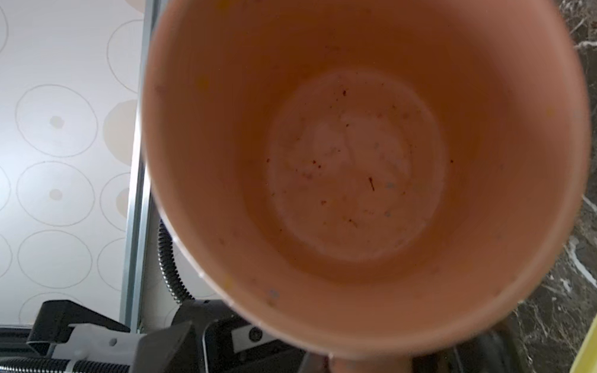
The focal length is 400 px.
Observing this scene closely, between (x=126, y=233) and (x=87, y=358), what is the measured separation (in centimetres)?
35.7

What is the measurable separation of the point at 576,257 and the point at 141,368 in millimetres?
303

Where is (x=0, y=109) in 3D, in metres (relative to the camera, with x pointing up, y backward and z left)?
(0.109, -0.646, 0.412)

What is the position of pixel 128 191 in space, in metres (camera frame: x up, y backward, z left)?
(-0.002, -0.704, 0.260)

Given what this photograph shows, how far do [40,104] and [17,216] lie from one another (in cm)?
17.8

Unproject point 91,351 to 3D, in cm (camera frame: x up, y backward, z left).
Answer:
(-12.0, -37.6, 15.9)

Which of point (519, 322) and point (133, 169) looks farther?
point (133, 169)

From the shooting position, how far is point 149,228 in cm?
71.3

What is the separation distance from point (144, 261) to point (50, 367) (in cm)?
39.4

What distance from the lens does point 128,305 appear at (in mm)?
758

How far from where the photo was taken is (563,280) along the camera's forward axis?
0.984 feet

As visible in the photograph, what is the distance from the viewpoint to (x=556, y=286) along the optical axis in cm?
30.7

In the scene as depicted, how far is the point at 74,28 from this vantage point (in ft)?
1.972

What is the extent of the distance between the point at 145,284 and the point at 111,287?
0.209 feet

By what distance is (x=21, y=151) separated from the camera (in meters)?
0.673

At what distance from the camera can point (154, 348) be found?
0.158m

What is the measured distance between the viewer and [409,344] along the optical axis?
6.8 cm

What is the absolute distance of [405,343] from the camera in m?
0.068

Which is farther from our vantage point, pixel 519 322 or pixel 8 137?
pixel 8 137

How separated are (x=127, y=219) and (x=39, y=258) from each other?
165 mm
